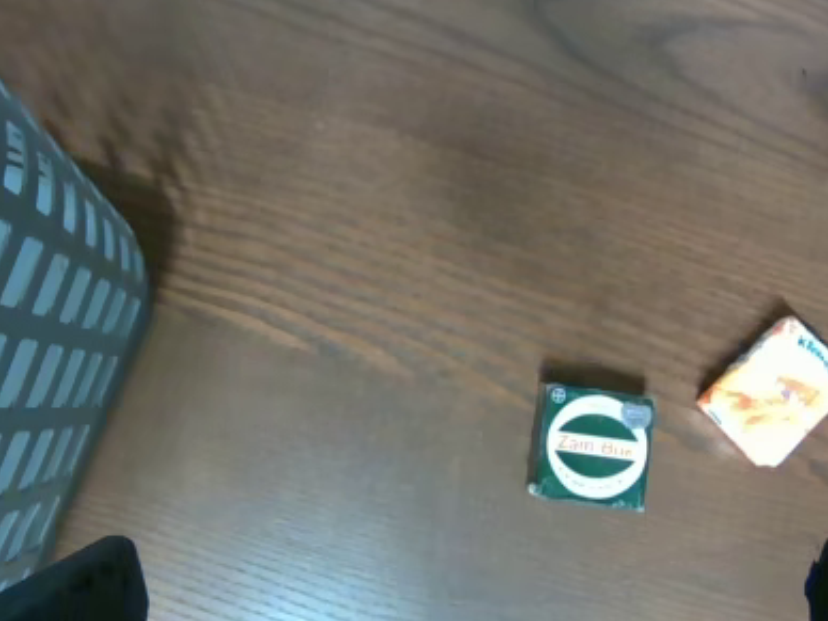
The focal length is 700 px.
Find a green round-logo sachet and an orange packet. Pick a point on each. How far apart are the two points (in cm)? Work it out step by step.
Green round-logo sachet: pixel (596, 444), depth ≈ 38.4 cm
Orange packet: pixel (775, 391), depth ≈ 39.3 cm
Difference across the image ≈ 10.8 cm
Depth difference = 39.3 - 38.4 = 0.9 cm
Total distance = sqrt(difference across the image^2 + depth difference^2) = sqrt(10.8^2 + 0.9^2) = 10.8 cm
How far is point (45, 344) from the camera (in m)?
0.269
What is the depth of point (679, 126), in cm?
44.4
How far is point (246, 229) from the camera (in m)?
0.417
